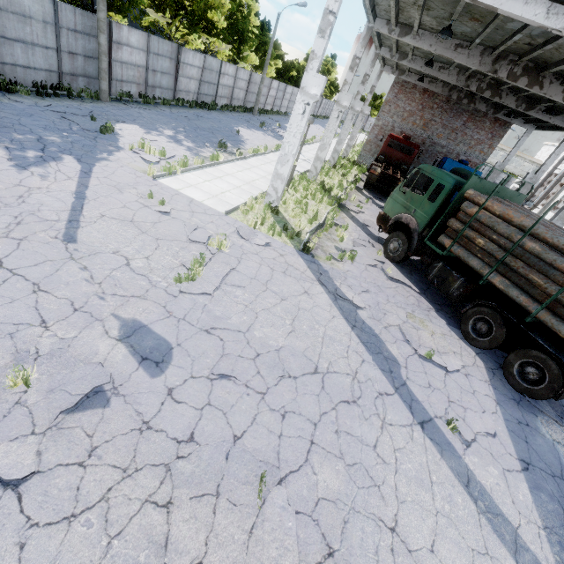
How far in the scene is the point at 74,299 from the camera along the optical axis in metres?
5.26

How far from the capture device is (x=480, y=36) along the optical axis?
427 inches

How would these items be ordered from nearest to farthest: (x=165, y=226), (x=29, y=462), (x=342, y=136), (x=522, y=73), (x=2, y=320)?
(x=29, y=462) → (x=2, y=320) → (x=165, y=226) → (x=522, y=73) → (x=342, y=136)

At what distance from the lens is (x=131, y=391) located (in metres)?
4.31

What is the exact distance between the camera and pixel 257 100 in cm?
3088

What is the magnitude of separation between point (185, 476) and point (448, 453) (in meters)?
4.77

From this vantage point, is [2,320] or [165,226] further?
[165,226]

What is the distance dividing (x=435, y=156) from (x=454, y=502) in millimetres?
29065

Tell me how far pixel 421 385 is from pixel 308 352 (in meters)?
2.81

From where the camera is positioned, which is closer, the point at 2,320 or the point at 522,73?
the point at 2,320

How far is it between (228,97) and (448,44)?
22.1 metres

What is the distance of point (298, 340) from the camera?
20.8ft

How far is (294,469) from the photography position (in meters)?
4.22

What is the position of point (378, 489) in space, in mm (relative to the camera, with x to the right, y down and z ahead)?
(1502, 3231, 4391)

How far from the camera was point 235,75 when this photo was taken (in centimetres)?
2812

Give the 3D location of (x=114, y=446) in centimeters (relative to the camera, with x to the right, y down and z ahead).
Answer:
(-221, 216, 371)

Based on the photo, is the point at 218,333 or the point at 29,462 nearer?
the point at 29,462

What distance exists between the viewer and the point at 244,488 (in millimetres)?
3820

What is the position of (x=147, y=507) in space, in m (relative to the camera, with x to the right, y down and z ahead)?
(-1.60, 2.68, 3.35)

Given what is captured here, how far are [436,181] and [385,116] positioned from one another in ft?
68.0

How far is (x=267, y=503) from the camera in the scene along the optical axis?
377 cm

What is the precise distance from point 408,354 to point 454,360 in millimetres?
1521

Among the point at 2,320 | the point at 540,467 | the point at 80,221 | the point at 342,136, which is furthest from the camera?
the point at 342,136
